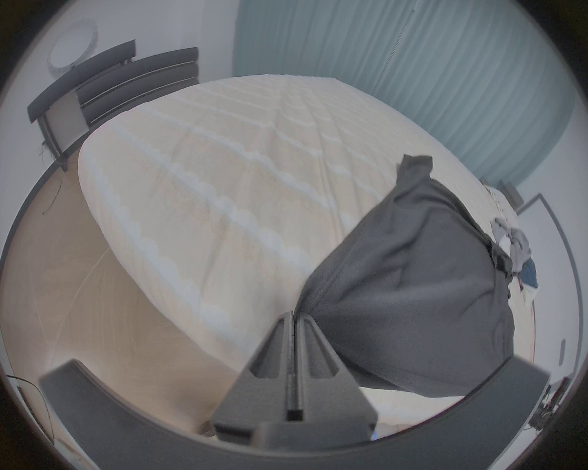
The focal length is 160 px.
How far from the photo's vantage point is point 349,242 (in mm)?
143

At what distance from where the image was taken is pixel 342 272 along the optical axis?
4.88 inches

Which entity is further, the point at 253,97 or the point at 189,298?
the point at 253,97

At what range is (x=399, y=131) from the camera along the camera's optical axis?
440 millimetres

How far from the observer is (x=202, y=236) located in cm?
11.9

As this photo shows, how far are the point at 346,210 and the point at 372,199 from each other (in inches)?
2.07

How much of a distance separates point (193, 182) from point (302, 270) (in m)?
0.136

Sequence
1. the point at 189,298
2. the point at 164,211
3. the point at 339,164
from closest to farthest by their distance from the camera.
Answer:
1. the point at 189,298
2. the point at 164,211
3. the point at 339,164

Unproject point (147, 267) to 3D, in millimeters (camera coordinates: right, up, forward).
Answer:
(-117, -26, 98)

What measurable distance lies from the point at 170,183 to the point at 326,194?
16.8 cm

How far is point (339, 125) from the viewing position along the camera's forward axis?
0.961 ft

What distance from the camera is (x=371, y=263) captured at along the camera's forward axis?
0.132 m

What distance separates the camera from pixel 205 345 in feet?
0.304

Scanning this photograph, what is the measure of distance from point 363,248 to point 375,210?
0.203 ft

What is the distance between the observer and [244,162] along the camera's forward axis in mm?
169

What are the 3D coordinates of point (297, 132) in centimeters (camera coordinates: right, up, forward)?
(0.7, 16.6, 23.1)

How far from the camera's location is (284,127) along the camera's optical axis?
231mm

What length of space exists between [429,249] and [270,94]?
46.1 centimetres

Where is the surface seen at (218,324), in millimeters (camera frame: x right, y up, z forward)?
(-51, -63, 95)

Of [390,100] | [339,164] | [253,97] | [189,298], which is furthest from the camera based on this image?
[390,100]

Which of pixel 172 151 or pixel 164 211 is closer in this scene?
pixel 164 211

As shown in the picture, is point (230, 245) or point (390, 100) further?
point (390, 100)

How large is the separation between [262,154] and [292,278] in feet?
0.495
